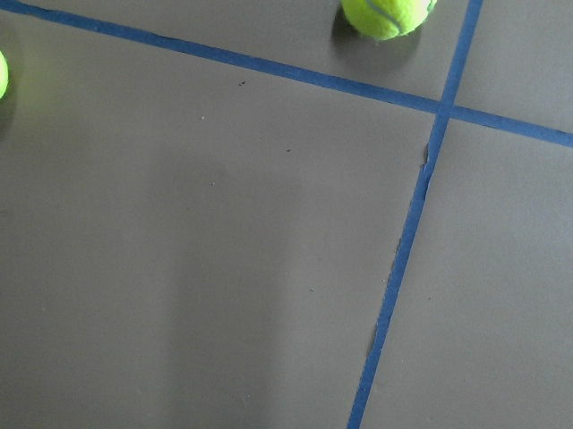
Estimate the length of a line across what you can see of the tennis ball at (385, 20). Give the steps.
Actual size: about 5.2 cm
Edge pixels: (347, 20), (424, 20)
Size in the image = 424 - 347 = 77 px
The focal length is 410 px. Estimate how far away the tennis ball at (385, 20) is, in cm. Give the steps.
Depth = focal length * actual size / size in the image = 410 * 5.2 / 77 = 27.7 cm
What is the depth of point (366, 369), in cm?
34.1
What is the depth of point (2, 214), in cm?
35.6
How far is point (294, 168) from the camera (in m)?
0.33
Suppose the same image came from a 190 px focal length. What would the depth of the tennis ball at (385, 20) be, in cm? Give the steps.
Depth = focal length * actual size / size in the image = 190 * 5.2 / 77 = 12.8 cm
